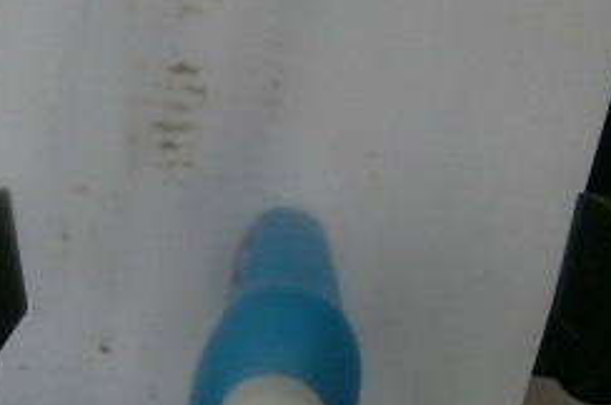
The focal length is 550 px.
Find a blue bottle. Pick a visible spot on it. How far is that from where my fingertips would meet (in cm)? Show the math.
Where the fingertips would meet: at (279, 226), depth ≈ 11.4 cm
Blue bottle: at (279, 371), depth ≈ 15.0 cm
Forward = object depth − fingertip depth = 15.0 − 11.4 = 3.6 cm
Right of the fingertips ≈ 0.3 cm
Down from the fingertips ≈ 4.3 cm
Straight-line distance = √(forward² + right² + down²) = √(3.6² + 0.3² + 4.3²) = 5.6 cm
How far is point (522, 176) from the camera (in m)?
0.309
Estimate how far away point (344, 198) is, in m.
0.319
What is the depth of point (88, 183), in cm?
33.0
